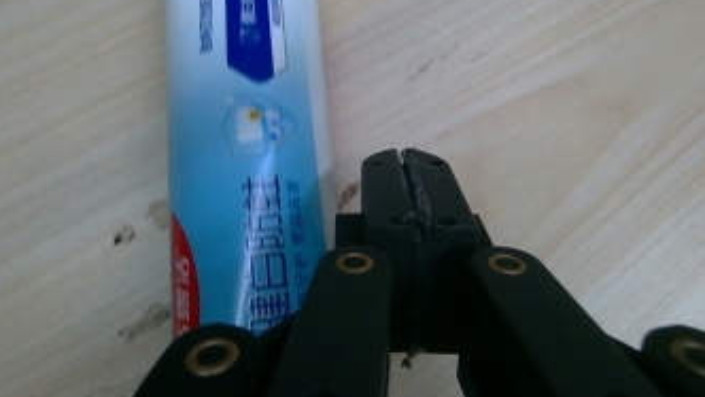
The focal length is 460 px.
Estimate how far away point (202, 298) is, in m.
0.10
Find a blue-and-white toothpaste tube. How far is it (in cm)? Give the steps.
Position in the image: (253, 202)
Edges: (169, 118), (326, 114)
Span in pixels = √((326 - 169)² + (118 - 114)²) = 157 px
Physical span ≈ 4.0 cm
Depth = focal length × physical span / span in pixels = 460 × 4.0 / 157 = 11.7 cm
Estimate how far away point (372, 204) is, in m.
0.09
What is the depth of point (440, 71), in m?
0.15
